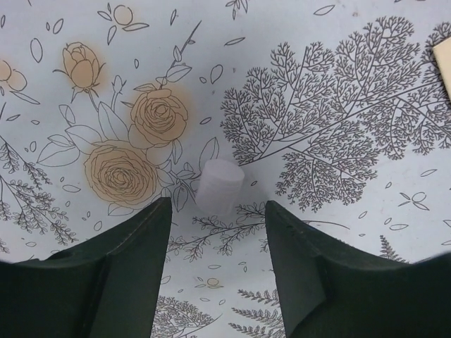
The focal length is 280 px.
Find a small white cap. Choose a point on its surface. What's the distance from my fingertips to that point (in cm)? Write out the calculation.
Where the fingertips would meet: pixel (217, 205), depth ≈ 14.9 cm
Small white cap: pixel (223, 177), depth ≈ 14.3 cm
Ahead = object depth − fingertip depth = 14.3 − 14.9 = -0.6 cm
Right of the fingertips ≈ 0.3 cm
Down from the fingertips ≈ -1.5 cm
Distance = √(ahead² + right² + down²) = √((-0.6)² + 0.3² + (-1.5)²) = 1.6 cm
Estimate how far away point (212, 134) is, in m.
0.13
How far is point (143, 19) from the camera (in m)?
0.11
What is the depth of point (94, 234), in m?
0.17
